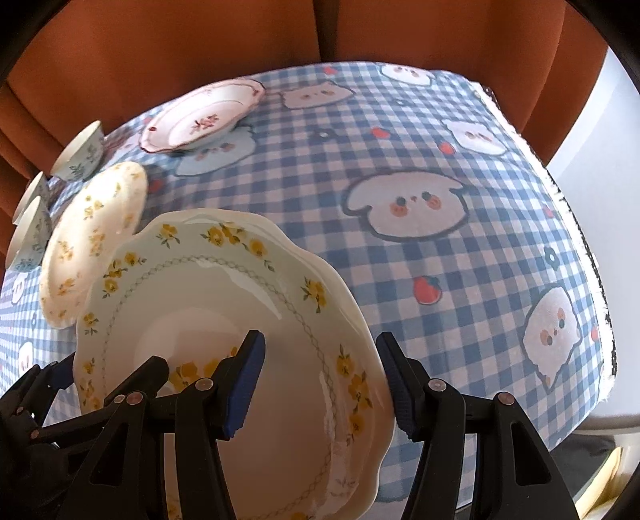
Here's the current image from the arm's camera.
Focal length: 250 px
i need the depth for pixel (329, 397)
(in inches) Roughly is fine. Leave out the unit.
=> 4
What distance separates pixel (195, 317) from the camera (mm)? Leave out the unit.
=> 132
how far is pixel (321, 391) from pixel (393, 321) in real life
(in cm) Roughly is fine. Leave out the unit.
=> 8
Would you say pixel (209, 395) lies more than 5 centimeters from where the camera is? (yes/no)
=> Yes.
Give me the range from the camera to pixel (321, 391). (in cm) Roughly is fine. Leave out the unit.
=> 11
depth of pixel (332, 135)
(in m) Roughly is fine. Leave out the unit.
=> 0.24
